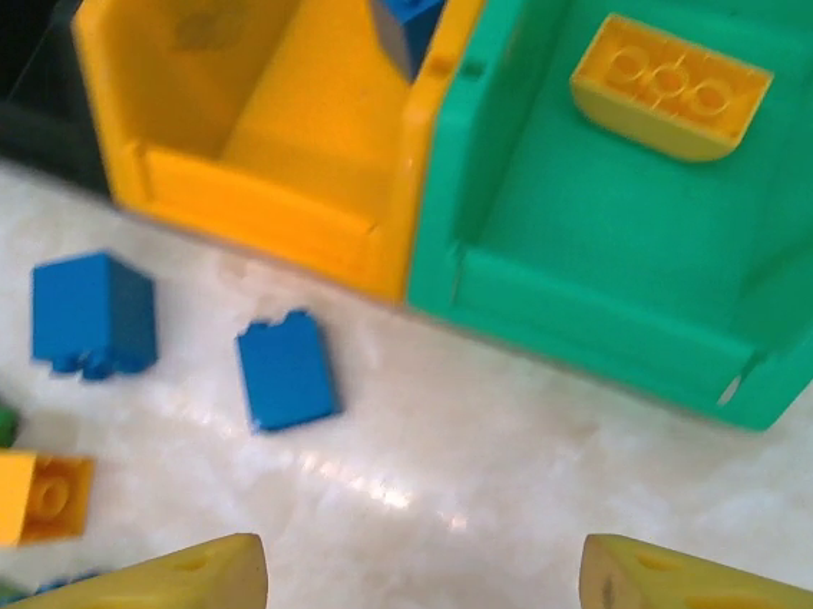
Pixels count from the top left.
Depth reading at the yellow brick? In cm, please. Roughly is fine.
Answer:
Its depth is about 21 centimetres.
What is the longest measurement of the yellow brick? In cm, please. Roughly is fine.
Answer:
About 6 centimetres, I think.
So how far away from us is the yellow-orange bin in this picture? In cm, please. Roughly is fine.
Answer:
That's 19 centimetres.
